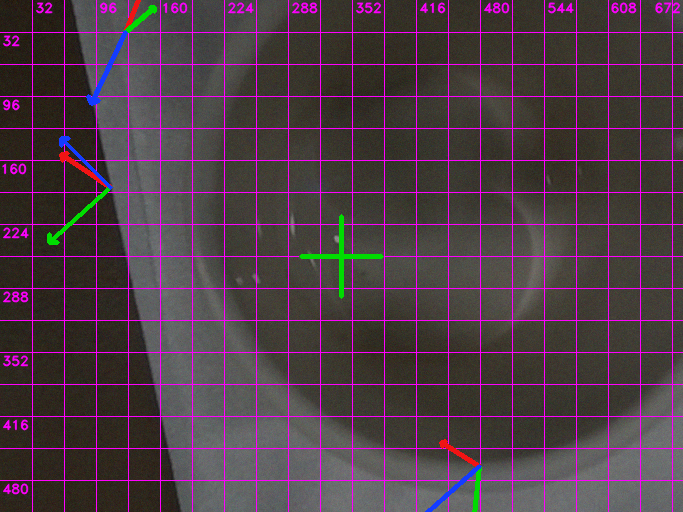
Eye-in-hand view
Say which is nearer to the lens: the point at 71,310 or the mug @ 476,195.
mug @ 476,195
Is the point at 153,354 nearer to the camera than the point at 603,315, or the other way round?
point at 603,315
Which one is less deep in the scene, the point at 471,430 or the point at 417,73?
point at 471,430
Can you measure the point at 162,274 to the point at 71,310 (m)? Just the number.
0.031
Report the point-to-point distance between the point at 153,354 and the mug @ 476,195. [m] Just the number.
0.099
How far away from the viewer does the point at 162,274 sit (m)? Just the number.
0.184
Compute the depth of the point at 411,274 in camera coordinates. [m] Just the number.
0.169
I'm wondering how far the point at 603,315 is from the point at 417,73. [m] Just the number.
0.079
